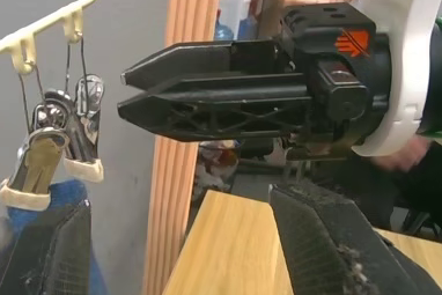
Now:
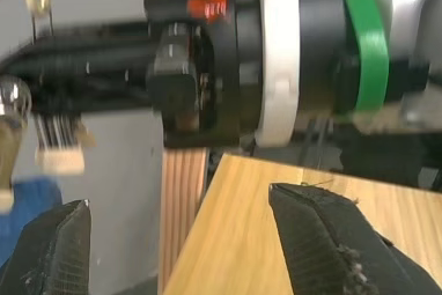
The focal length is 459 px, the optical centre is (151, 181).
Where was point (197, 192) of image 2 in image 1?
[182, 227]
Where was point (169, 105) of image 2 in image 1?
moved
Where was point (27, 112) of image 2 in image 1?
moved
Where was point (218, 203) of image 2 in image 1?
[202, 237]
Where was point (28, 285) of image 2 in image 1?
on the gripper
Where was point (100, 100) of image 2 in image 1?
moved
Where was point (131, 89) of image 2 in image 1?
moved
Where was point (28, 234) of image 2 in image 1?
on the gripper
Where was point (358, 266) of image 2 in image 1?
on the gripper
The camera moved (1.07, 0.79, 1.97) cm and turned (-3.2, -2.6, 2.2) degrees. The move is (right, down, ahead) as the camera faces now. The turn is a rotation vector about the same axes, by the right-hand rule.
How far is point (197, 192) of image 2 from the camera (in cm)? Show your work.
In image 1: (182, 227)
Lens distortion: small
With the camera's turn undone = (182, 227) rotated by (3.2, 2.6, -2.2) degrees = (204, 200)
Shift in y = 200 - 192 = 8 px, too small to triangulate
Estimated depth ≈ 47.9 cm
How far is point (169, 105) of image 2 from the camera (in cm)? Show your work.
In image 1: it moved, so can't triangulate
Estimated depth ≈ 13.8 cm
